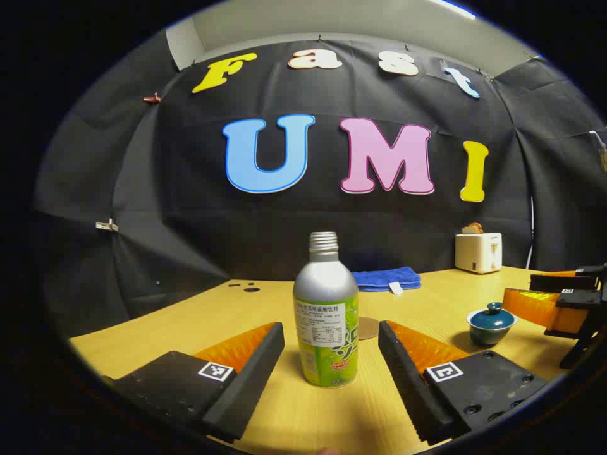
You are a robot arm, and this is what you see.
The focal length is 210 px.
So which is further, pixel 301,374 or pixel 390,222?
=> pixel 390,222
Which of these is closer to the viewer: pixel 430,268 or pixel 435,138?
=> pixel 435,138
pixel 416,277 further from lens than pixel 425,210
=> no
How far into the scene is pixel 476,158, counting from the camera?
=> 582 millimetres
